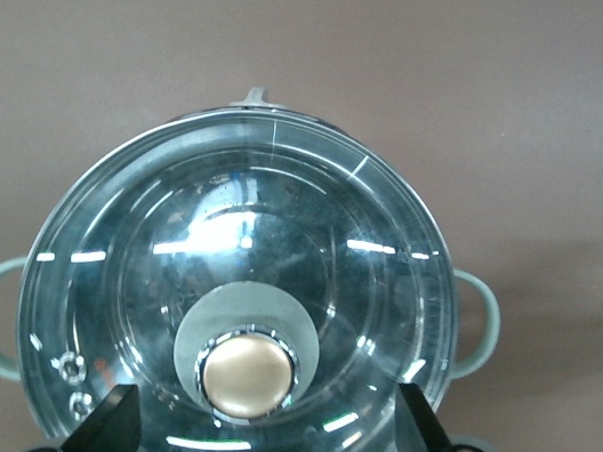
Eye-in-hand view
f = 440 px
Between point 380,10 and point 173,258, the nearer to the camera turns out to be point 173,258.
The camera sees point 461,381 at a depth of forty-one centimetres.
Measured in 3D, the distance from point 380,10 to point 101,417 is thirty-seven centimetres.
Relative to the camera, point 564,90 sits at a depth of forty centimetres.
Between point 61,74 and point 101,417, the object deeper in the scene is point 61,74.
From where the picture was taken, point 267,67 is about thirty-seven centimetres away.
